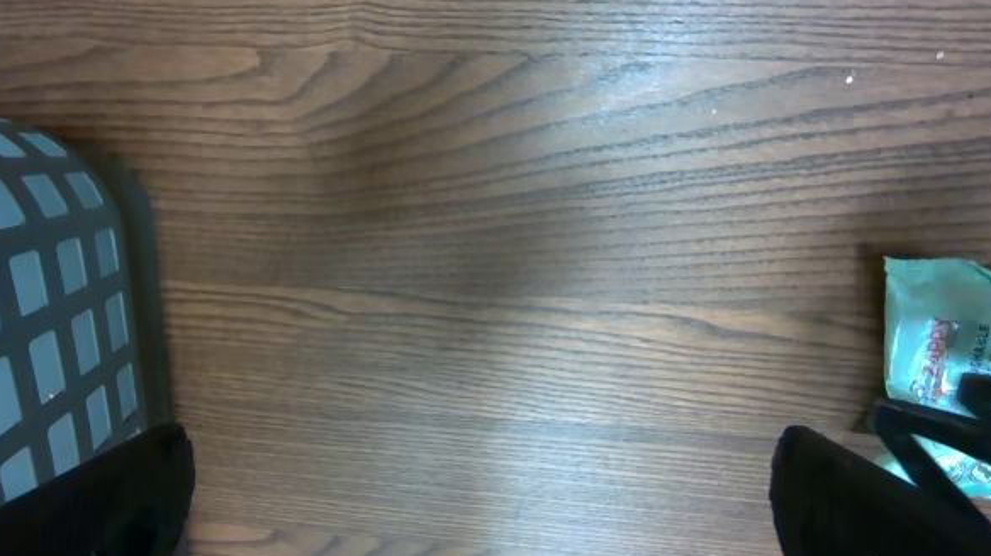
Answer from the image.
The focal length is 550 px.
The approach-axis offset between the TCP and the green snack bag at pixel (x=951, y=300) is 0.15 m.
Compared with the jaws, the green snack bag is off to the right.
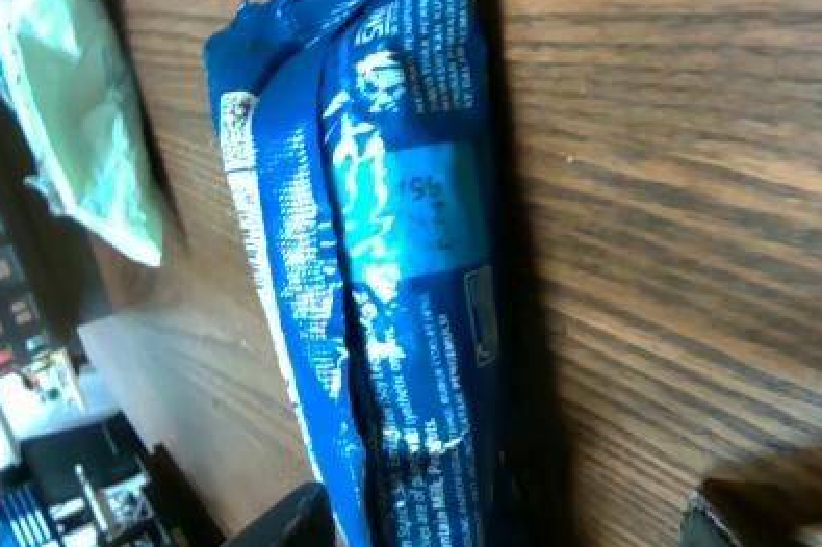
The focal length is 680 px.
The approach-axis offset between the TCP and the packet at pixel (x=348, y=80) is 0.02 m.
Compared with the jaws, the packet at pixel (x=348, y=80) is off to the left.
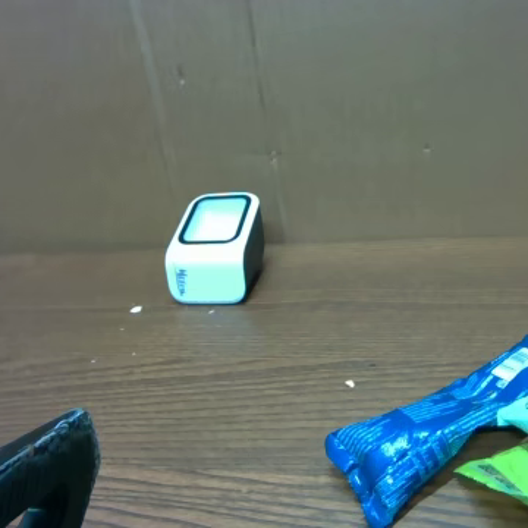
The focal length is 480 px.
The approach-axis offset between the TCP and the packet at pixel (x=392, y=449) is 0.14 m.
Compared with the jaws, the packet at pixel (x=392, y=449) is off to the right.
